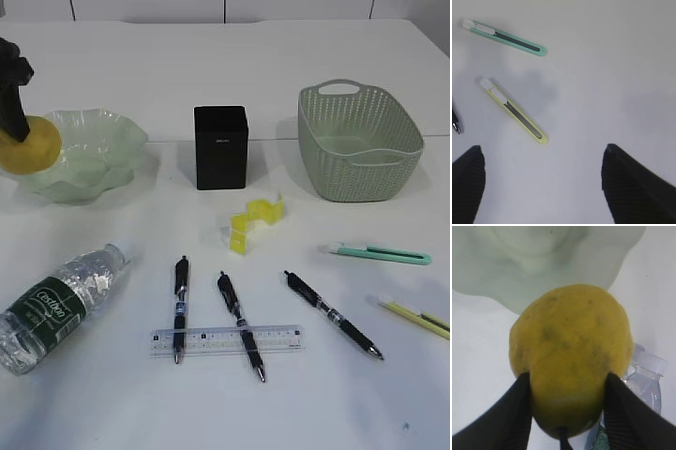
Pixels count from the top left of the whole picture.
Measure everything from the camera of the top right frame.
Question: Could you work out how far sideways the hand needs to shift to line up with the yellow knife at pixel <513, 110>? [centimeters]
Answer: About 3.8 cm to the left, I think.

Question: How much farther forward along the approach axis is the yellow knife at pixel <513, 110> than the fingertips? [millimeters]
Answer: Looks like 196 mm.

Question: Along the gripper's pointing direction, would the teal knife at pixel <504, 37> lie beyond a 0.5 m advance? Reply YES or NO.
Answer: NO

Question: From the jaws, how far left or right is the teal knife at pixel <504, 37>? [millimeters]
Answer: Something like 52 mm to the left.

